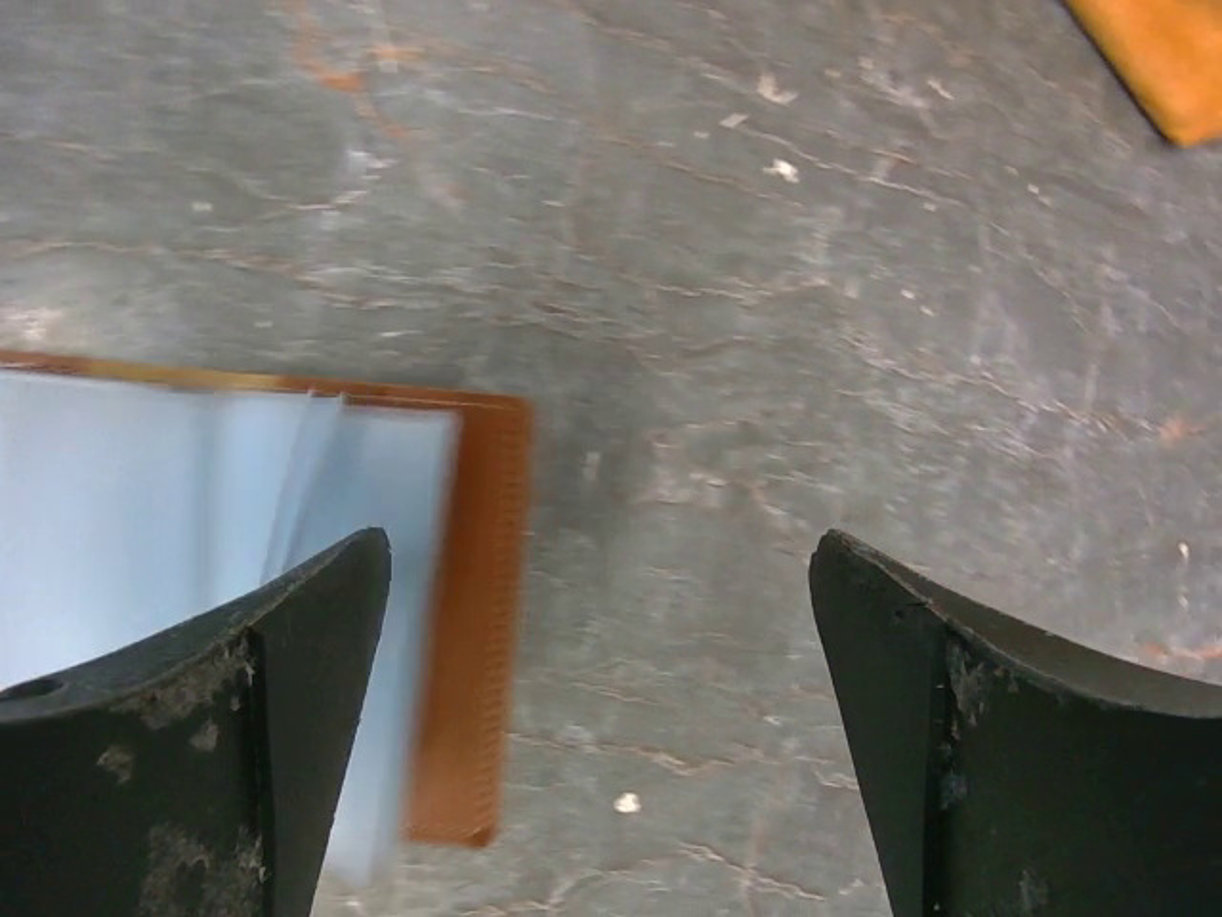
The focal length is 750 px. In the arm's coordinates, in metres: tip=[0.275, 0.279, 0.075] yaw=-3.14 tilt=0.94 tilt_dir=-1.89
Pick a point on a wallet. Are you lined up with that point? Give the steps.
Wallet: pixel (188, 486)
Where the gripper would land if lowered straight down: (512, 523)
Offset right in the picture ≈ -0.077 m
Offset up in the picture ≈ 0.013 m
Picture right, in the arm's axes = (cos(yaw), sin(yaw)) = (cos(-3.14), sin(-3.14)) = (-1.000, -0.002)
Picture up, in the arm's axes = (-sin(yaw), cos(yaw)) = (0.002, -1.000)
Move = offset right × picture right + offset up × picture up = -0.077 × (-1.000, -0.002) + 0.013 × (0.002, -1.000) = (0.077, -0.013) m
New position = tip + move = (0.275, 0.279) + (0.077, -0.013) = (0.352, 0.266) m
Length of the move = √(0.077² + (-0.013)²) = 0.078 m
Lined up (within 0.02 m)? 0.078 ≥ 0.02, so no
